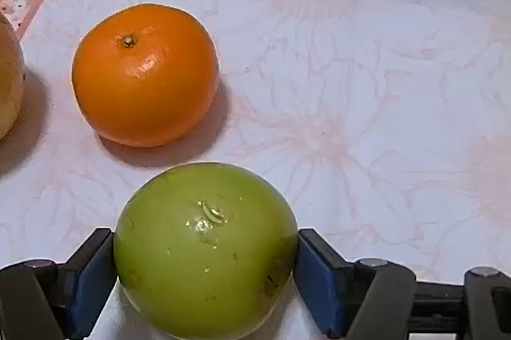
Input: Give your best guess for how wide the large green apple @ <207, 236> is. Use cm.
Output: 4.7 centimeters or so.
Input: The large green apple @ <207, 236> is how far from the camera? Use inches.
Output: The large green apple @ <207, 236> sits about 4.8 inches away.
